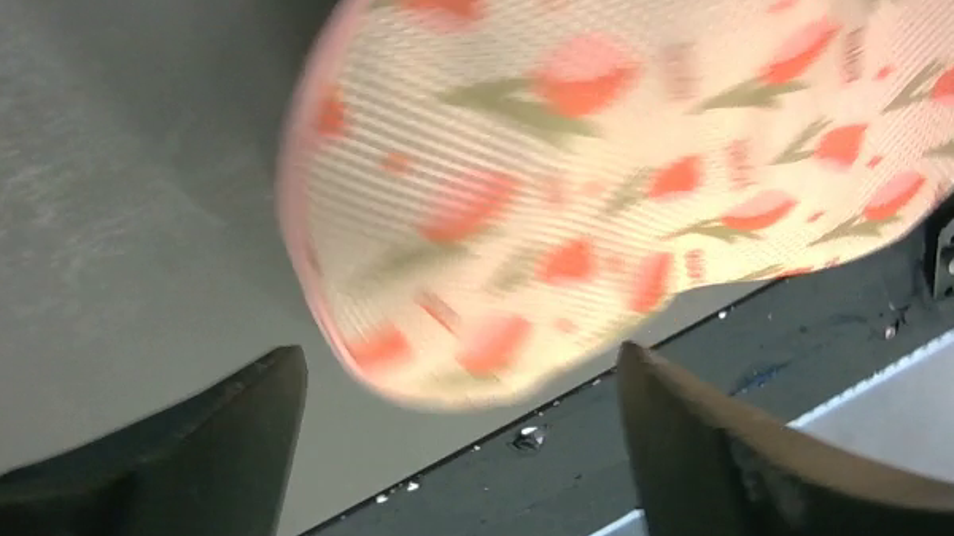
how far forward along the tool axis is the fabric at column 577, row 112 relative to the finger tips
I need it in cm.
6.4
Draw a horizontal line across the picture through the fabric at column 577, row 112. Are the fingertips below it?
yes
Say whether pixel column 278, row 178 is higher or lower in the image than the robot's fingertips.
higher
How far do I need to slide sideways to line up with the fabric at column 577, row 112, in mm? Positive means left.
-33
